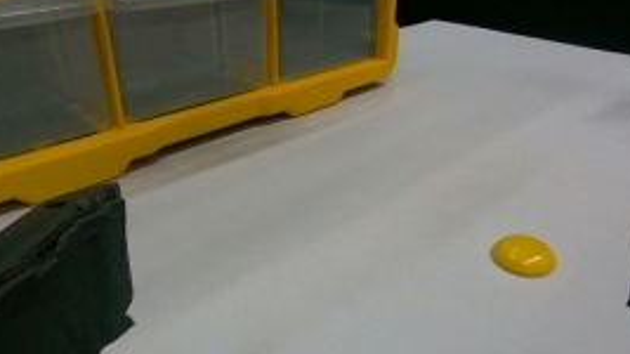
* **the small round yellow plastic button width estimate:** 29 mm
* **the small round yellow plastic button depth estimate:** 240 mm
